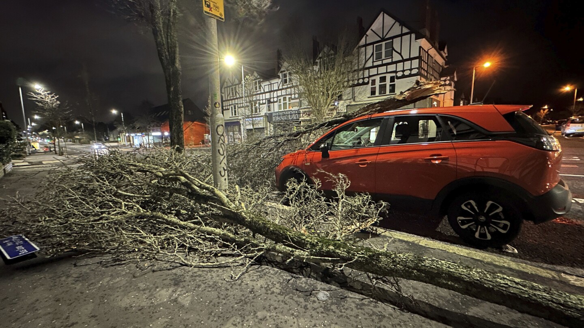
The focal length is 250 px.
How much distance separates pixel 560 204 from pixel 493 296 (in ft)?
5.65

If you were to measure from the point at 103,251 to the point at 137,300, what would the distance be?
4.20 ft

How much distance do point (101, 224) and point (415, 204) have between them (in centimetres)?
403

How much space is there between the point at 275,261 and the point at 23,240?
10.9 ft

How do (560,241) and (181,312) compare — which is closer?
(181,312)

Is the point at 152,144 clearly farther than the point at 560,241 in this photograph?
Yes

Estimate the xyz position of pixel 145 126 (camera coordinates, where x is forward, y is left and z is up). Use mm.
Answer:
(43688, 25993, 6670)

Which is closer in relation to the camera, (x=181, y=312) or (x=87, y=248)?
(x=181, y=312)

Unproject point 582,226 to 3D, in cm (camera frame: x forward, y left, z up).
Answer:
(342, -404, -88)

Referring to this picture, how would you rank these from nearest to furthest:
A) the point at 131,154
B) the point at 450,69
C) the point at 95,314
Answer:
the point at 95,314, the point at 131,154, the point at 450,69

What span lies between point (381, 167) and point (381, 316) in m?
2.03

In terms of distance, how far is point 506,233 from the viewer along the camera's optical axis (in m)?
2.76

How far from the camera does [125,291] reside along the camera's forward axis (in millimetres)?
2182

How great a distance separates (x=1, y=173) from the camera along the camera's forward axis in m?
8.88

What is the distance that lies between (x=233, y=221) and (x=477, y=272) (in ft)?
8.07

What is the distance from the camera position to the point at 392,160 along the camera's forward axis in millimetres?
3373

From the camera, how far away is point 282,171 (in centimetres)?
475

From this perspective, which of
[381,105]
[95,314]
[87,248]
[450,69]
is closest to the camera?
[95,314]

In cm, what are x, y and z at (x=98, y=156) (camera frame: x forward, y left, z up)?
(421, 331, 12)

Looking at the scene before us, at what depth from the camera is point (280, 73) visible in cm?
2795

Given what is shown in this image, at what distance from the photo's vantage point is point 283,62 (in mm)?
26281

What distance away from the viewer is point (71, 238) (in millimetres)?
2990

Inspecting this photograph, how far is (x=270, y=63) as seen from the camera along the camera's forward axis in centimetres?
3158
